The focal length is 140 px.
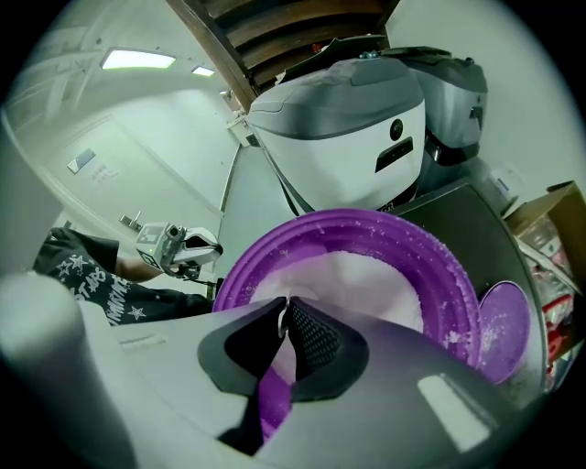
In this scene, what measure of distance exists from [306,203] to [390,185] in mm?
277

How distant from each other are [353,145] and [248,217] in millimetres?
1904

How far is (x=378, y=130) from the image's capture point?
225 mm

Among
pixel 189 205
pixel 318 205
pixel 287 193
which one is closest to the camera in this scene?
pixel 318 205

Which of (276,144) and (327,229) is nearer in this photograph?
(327,229)

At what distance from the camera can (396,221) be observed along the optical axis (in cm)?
6.9

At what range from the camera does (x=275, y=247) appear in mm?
111

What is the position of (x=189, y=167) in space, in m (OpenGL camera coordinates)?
(-1.752, 1.091, -1.943)

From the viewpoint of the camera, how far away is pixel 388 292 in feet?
0.330

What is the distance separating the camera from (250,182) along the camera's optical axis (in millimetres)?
2457

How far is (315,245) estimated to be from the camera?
120mm

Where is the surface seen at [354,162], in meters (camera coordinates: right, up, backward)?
(0.141, 0.150, -0.272)

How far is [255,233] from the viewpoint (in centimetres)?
175.3

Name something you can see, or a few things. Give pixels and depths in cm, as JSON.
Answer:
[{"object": "washing machine", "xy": [347, 128], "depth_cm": 21.8}, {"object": "dark panel", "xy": [396, 155], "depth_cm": 28.1}]

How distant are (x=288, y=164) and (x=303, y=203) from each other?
0.558 feet

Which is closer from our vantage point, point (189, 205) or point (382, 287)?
point (382, 287)

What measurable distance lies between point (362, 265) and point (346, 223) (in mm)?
49

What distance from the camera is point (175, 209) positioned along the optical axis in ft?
5.336
